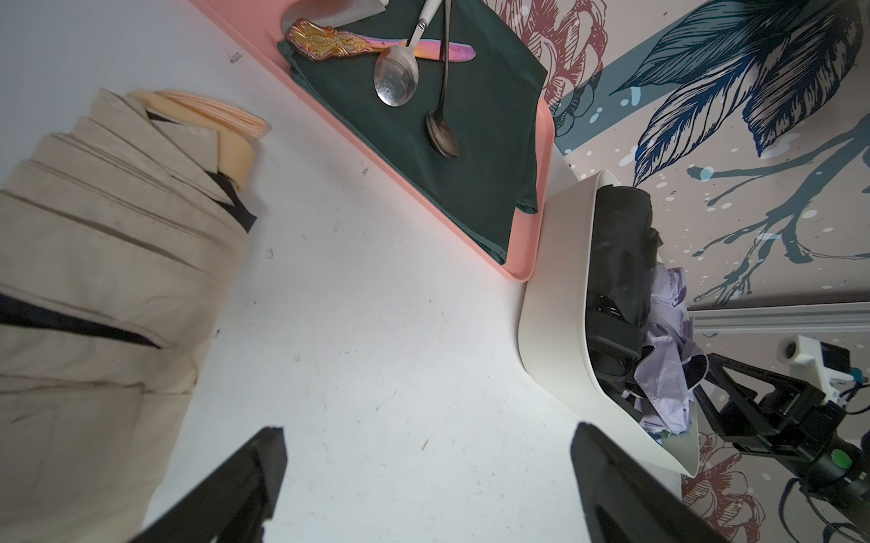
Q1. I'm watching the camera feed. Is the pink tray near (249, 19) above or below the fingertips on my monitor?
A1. The pink tray near (249, 19) appears above the fingertips in the picture.

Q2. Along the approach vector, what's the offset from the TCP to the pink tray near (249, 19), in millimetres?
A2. Approximately 175 millimetres.

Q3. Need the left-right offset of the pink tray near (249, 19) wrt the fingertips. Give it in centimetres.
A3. Roughly 11.4 centimetres left for the pink tray near (249, 19).

